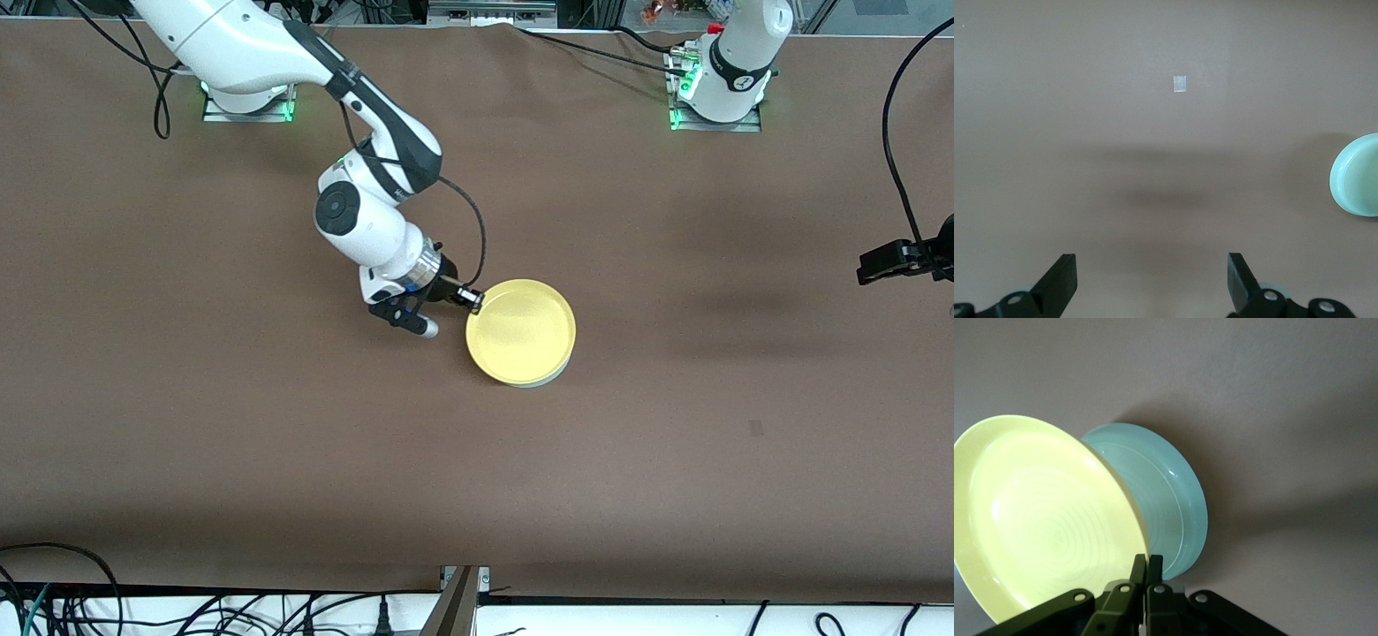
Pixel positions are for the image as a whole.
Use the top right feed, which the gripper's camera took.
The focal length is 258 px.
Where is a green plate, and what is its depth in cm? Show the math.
Pixel: (1358, 175)
Endpoints: (1353, 141), (1353, 214)
Size in the image = 214 - 141 = 73 px
True size ≈ 15.5 cm
Depth = focal length · true size / size in the image = 258 · 15.5 / 73 = 54.8 cm
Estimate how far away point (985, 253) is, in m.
0.592
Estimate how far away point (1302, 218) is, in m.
0.555
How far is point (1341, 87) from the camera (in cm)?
49.4
